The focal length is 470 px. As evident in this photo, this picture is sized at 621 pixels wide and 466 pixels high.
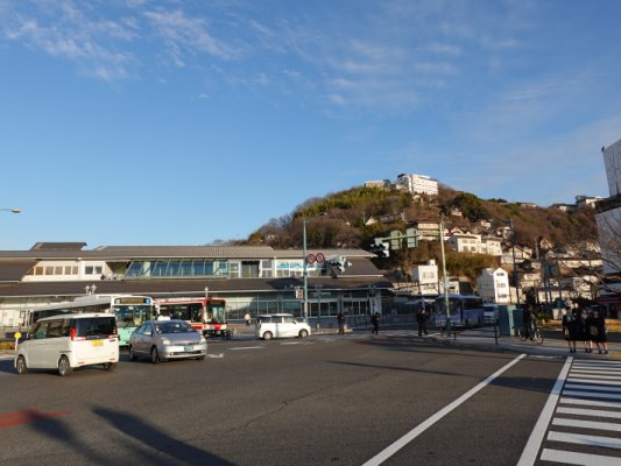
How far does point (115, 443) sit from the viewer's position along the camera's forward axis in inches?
272

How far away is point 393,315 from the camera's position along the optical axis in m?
55.5

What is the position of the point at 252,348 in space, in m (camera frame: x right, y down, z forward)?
(-2.93, 5.85, 23.53)

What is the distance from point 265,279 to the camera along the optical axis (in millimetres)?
59760

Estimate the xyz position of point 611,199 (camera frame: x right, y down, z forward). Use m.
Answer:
(37.16, -4.08, 56.81)

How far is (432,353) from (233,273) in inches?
1767

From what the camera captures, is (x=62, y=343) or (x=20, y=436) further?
(x=62, y=343)

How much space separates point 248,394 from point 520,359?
10938 millimetres

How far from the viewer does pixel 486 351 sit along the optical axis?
2009 cm

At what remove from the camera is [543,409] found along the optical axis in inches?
332

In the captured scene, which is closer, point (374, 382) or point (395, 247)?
point (374, 382)

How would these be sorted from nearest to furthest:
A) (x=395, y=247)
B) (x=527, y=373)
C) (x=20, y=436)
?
(x=20, y=436), (x=527, y=373), (x=395, y=247)

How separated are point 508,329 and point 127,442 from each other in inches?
931

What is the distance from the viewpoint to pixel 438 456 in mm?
5837

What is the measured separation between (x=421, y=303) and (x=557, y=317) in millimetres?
16001

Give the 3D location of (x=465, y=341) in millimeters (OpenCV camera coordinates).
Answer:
(8032, 5656, 23972)

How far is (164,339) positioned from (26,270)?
4546 cm

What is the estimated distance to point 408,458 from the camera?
5.75 m

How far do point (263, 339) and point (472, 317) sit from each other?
21.0 m

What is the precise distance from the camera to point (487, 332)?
1207 inches

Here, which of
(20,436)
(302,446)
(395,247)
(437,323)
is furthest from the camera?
(437,323)

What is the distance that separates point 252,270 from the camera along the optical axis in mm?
62648

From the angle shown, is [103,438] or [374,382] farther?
[374,382]
